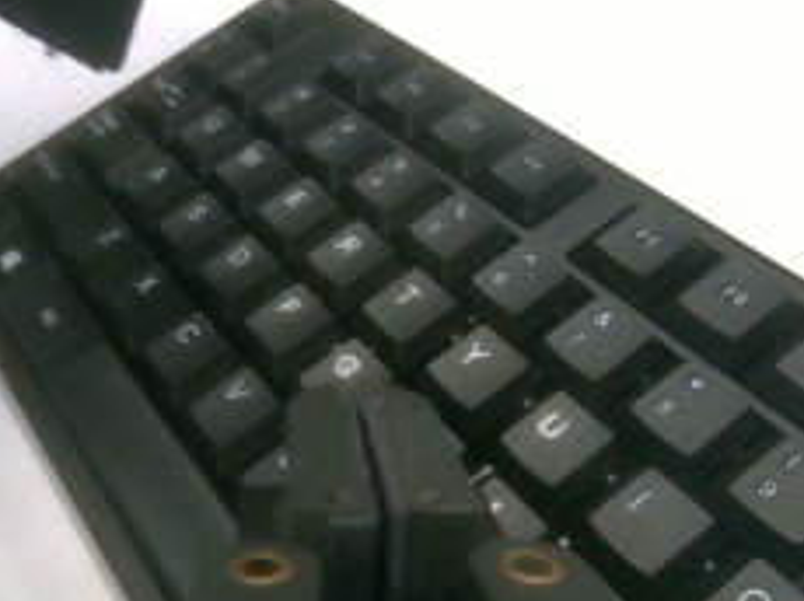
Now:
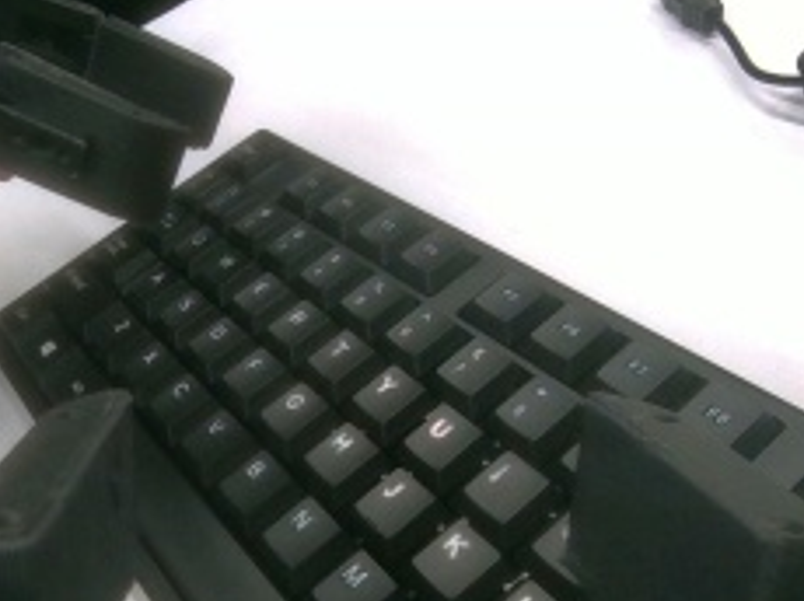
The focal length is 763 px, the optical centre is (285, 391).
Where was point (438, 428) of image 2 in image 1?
[549, 423]
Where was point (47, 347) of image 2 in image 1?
[9, 258]
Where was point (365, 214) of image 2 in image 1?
[439, 107]
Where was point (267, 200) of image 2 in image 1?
[304, 77]
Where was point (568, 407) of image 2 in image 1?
[735, 410]
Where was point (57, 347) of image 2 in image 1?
[23, 259]
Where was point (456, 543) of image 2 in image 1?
hidden
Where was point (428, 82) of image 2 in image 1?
out of view
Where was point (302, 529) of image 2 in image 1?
hidden
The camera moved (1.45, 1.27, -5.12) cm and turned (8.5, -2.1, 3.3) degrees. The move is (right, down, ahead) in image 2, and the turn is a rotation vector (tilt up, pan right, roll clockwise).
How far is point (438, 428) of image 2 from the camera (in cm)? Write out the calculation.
Same point in image 1: (549, 423)
Lens distortion: small
Without the rotation = (549, 423) rotated by (-8.5, 2.1, -3.3) degrees = (590, 522)
Disparity in x = 590 - 438 = 152 px
Pixels from centre = 590 - 285 = 305 px
Depth = (focal length * move right - pixels from centre * move ahead) / disparity = (763 * 1.45 - 305 * (-5.12)) / 152 = (1106.35 - (-1561.6)) / 152 = 2667.95 / 152 = 17.6 cm
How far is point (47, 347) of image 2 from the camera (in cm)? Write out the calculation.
Same point in image 1: (9, 258)
Lens distortion: small
Without the rotation = (9, 258) rotated by (-8.5, 2.1, -3.3) degrees = (40, 388)
Disparity in y = 388 - 347 = 41 px
Pixels from centre = 388 - 391 = -3 px
Depth = (focal length * move down - pixels from centre * move ahead) / disparity = (763 * 1.27 - (-3) * (-5.12)) / 41 = (969.01 - 15.36) / 41 = 953.65 / 41 = 23.3 cm
